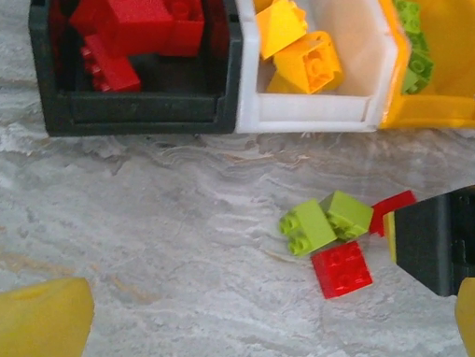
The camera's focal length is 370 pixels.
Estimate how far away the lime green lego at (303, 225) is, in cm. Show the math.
True size: about 3.0 cm
Edge pixels: (295, 208), (315, 248)
Apparent size = sqrt((315 - 295)^2 + (248 - 208)^2) = 45 px
Distance = focal length * true size / apparent size = 370 * 3.0 / 45 = 24.7 cm
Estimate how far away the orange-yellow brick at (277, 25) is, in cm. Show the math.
True size: about 3.2 cm
Edge pixels: (266, 8), (290, 44)
Apparent size = sqrt((290 - 266)^2 + (44 - 8)^2) = 43 px
Distance = focal length * true size / apparent size = 370 * 3.2 / 43 = 27.5 cm
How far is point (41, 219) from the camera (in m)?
0.23
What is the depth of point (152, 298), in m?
0.23
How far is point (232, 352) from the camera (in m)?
0.23
